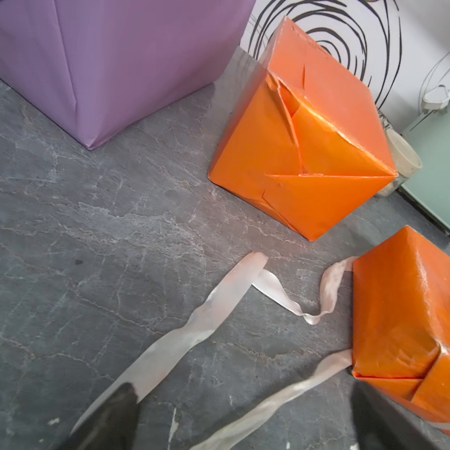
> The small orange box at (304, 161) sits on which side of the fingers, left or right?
Looks like right.
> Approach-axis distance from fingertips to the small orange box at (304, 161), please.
The small orange box at (304, 161): 172 mm.
